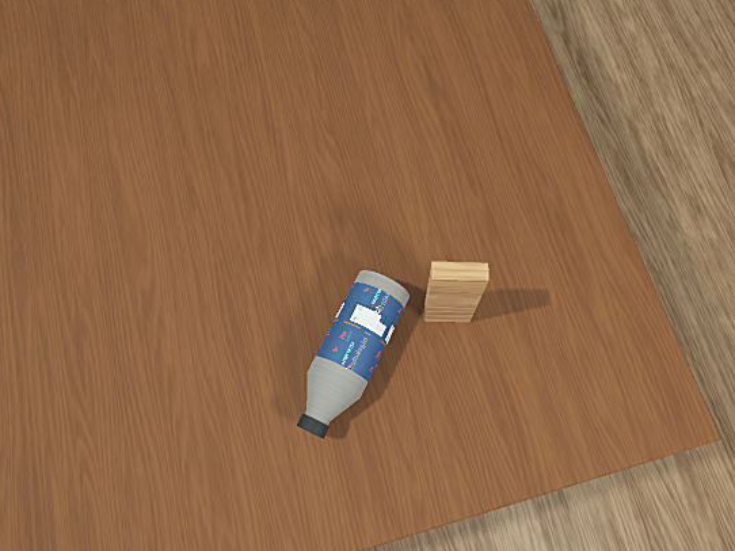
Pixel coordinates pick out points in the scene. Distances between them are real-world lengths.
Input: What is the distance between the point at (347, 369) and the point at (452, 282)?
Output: 14 cm
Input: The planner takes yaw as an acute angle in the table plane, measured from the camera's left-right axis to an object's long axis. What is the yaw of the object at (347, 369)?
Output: 64 degrees
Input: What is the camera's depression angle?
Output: 70 degrees
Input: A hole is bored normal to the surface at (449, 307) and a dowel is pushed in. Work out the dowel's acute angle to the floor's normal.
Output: 90 degrees
